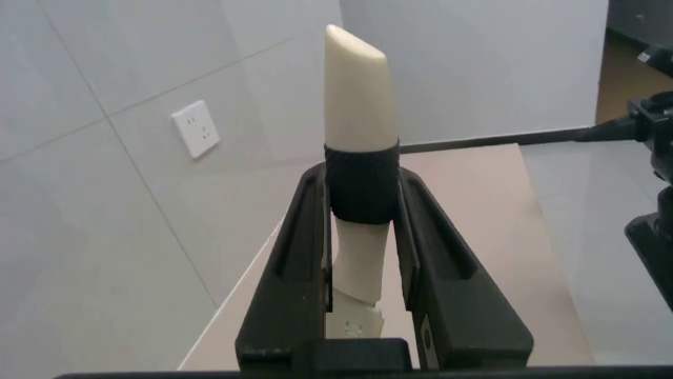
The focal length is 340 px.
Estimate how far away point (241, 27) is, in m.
0.77
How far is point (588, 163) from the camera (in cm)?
188.6
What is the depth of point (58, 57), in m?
0.41
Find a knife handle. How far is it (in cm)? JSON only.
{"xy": [359, 100], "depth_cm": 9.5}
